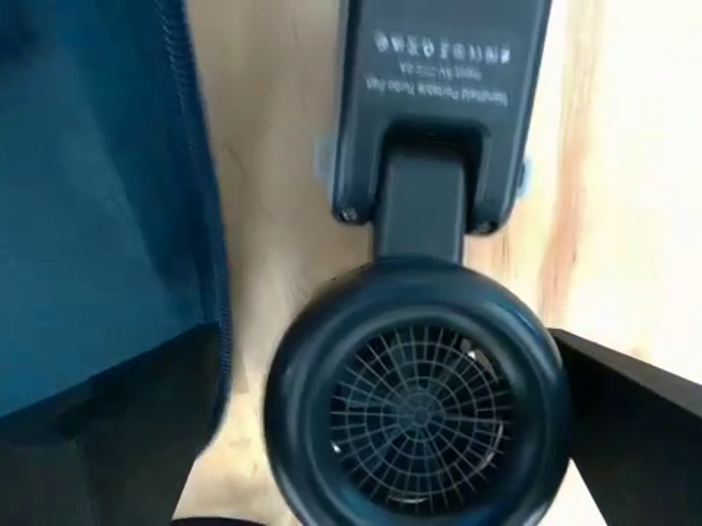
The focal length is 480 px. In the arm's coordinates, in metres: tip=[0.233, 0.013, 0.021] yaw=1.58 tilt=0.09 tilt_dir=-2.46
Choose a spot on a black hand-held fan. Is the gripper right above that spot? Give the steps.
Black hand-held fan: pixel (417, 395)
Going straight down, the gripper lands at: (384, 350)
Offset right in the image ≈ 0.005 m
Offset up in the image ≈ 0.005 m, ignoring height (the point only appears below the landing spot because of the viewpoint)
Image right, in the arm's axes = (cos(yaw), sin(yaw)) = (cos(1.58), sin(1.58)) = (-0.009, 1.000)
Image up, in the arm's axes = (-sin(yaw), cos(yaw)) = (-1.000, -0.009)
Move = offset right * image right + offset up * image up = 0.005 * (-0.009, 1.000) + 0.005 * (-1.000, -0.009) = (-0.005, 0.005) m
Goal = tip + move = (0.233, 0.013) + (-0.005, 0.005) = (0.228, 0.018) m
Length of the move = sqrt((-0.005)^2 + 0.005^2) = 0.007 m
Lined up (within 0.02 m)? 0.007 < 0.02, so yes
